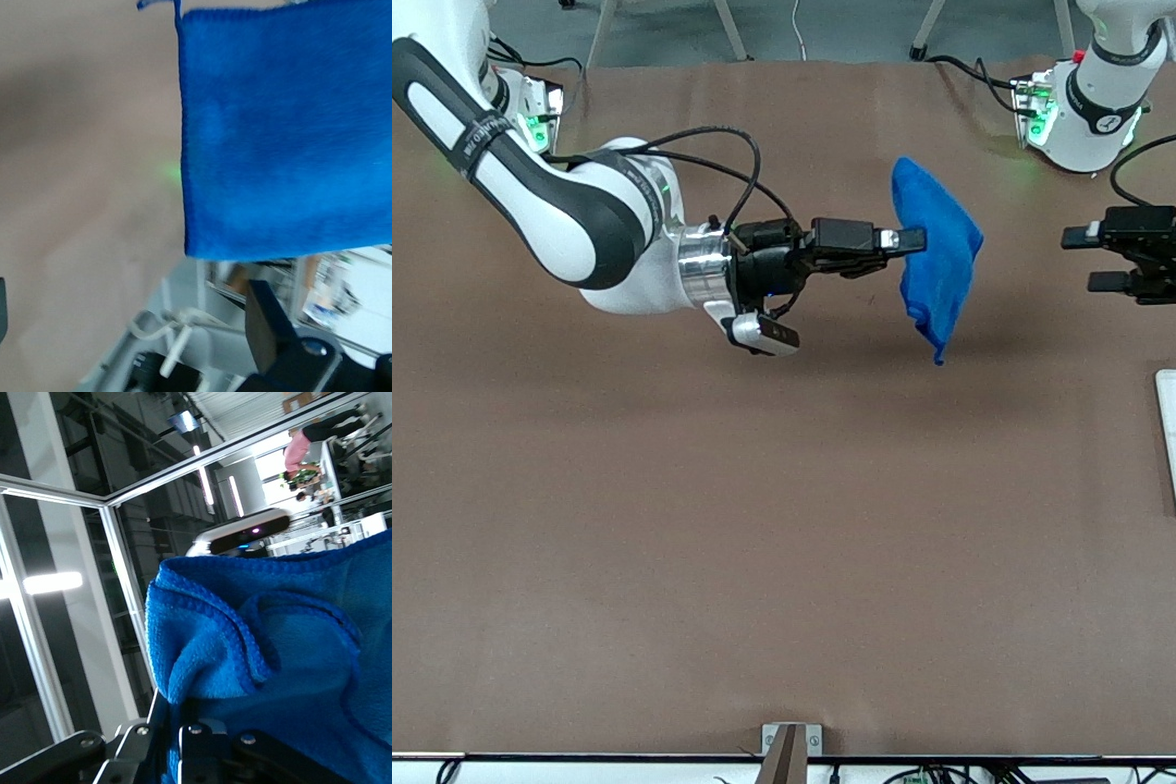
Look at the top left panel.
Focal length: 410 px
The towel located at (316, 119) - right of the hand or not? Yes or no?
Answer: yes
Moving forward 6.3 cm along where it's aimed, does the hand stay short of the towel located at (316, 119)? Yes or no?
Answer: no
